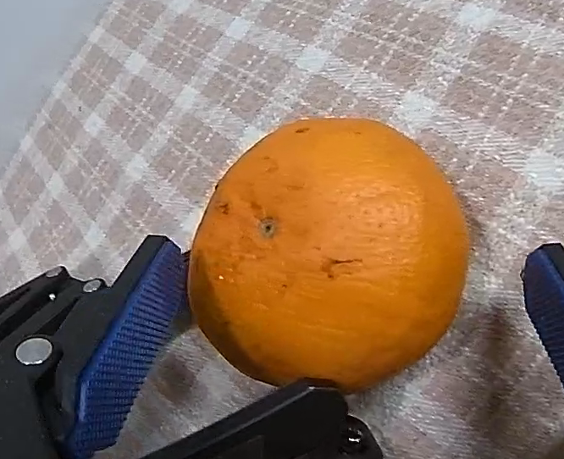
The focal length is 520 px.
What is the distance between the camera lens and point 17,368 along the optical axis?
0.249 feet

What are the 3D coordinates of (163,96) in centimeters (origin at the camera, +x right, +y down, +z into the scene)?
(-5.5, -5.9, 23.0)

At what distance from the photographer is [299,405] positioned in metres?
0.107

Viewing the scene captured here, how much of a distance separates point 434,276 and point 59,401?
0.255 ft

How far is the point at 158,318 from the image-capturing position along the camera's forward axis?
110 mm

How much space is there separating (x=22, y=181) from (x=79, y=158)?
54 mm

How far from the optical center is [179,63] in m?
0.231

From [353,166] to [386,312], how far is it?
1.27 inches

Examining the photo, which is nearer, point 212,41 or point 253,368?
point 253,368

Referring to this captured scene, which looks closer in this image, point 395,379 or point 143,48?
point 395,379

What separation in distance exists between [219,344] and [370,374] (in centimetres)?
3.7

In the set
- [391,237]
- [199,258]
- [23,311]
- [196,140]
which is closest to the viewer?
[391,237]

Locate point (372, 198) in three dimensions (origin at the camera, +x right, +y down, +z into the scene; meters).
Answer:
(0.019, -0.006, 0.108)

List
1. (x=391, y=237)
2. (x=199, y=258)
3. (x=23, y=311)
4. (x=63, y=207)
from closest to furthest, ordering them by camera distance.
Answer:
(x=391, y=237), (x=199, y=258), (x=23, y=311), (x=63, y=207)

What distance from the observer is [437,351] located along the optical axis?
140 mm

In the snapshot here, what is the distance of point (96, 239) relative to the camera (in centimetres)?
22.7

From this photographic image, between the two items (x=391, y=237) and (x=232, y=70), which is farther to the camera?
(x=232, y=70)

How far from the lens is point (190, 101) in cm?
21.9

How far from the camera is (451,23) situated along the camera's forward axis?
16.0 centimetres

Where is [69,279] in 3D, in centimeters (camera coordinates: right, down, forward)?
(-8.0, 2.2, 18.7)

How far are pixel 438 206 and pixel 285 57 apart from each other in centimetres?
10.9

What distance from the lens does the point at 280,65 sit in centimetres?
19.6
